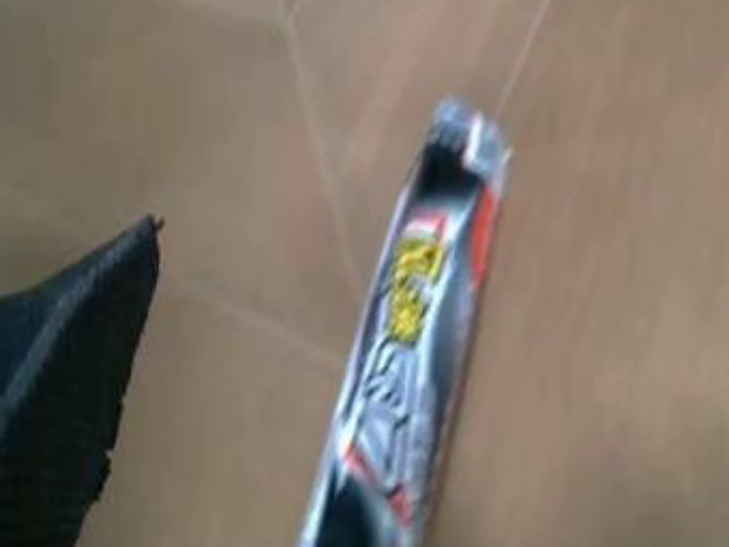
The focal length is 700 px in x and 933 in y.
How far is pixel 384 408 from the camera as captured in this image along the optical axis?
235 millimetres

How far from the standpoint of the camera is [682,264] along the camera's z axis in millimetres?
283

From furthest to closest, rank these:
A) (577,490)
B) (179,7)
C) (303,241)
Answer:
(179,7) > (303,241) > (577,490)

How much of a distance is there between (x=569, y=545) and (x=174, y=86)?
0.29 m

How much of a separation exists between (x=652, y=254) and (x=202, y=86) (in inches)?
10.18

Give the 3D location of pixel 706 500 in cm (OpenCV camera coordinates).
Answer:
(12.0, 6.0, 24.1)

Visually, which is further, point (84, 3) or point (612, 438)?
point (84, 3)

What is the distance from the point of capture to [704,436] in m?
0.25

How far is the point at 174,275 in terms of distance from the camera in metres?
0.34

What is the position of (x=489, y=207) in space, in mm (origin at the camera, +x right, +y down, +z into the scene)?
(53, -21, 291)

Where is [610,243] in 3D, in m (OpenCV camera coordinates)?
(0.106, -0.010, 0.296)

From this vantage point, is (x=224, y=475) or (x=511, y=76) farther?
(x=511, y=76)

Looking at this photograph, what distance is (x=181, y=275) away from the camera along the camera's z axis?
0.34 m

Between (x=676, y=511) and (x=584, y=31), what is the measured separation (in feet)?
0.65

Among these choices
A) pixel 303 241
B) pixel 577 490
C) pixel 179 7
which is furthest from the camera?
pixel 179 7

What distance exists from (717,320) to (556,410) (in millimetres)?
70

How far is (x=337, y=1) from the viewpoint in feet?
1.37

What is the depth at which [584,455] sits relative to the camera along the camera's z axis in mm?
258

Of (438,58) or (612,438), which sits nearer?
(612,438)

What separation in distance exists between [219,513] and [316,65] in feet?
0.65

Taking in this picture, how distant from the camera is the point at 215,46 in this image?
422 mm

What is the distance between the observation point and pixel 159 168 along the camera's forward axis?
0.38 metres
